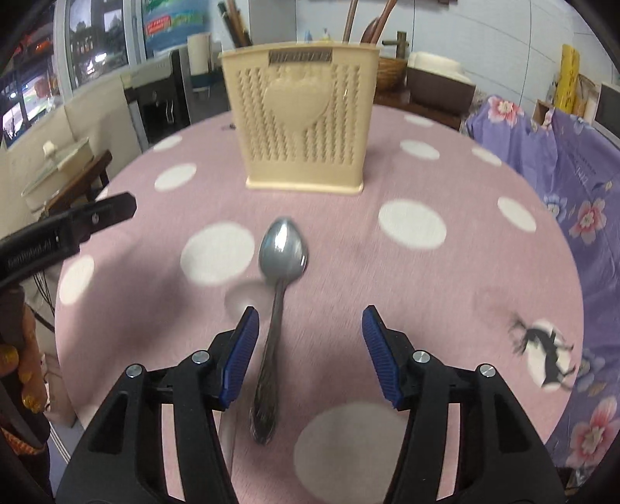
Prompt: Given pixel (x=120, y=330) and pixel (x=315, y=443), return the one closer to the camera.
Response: Pixel (x=315, y=443).

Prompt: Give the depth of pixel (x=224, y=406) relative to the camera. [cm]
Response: 6.2 cm.

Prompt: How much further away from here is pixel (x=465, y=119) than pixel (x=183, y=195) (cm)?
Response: 29.9 cm.

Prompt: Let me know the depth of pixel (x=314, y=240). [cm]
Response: 20.5 cm.

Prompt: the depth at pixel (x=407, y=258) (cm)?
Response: 19.0 cm.

